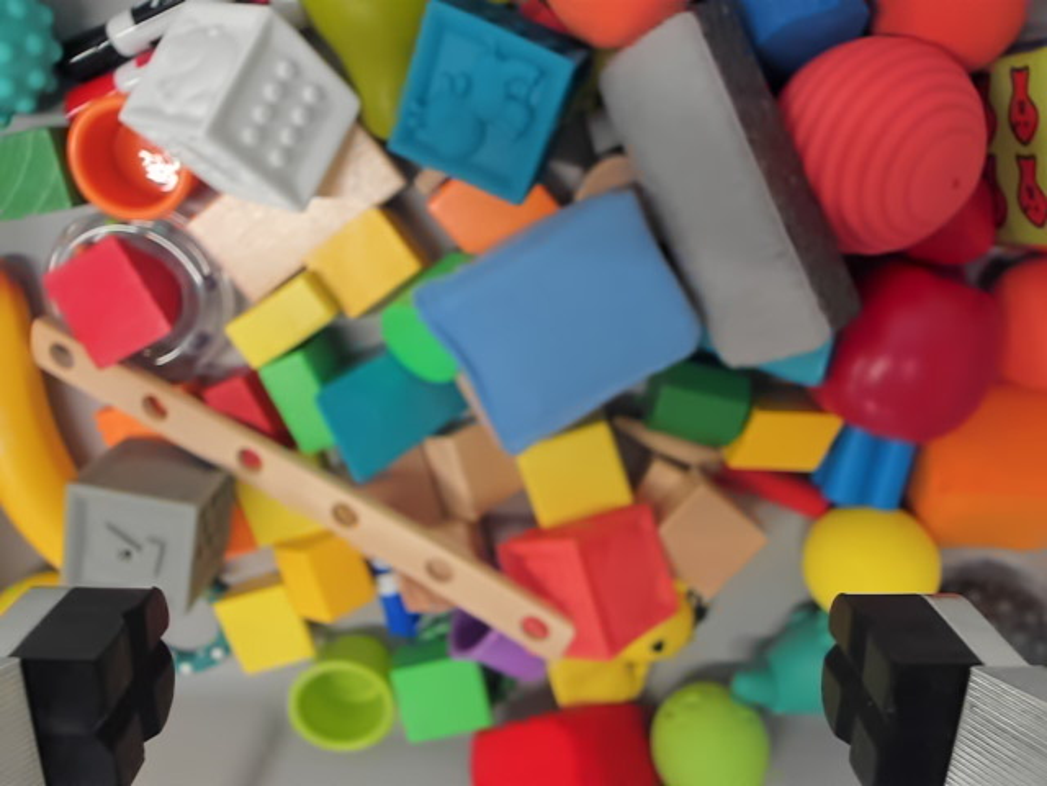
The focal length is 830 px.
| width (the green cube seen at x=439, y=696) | 4.8 cm |
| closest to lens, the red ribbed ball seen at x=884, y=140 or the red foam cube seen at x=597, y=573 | the red ribbed ball |
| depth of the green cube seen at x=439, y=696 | 44.2 cm |
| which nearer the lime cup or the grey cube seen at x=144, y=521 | the grey cube |
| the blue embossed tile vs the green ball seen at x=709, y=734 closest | the blue embossed tile |
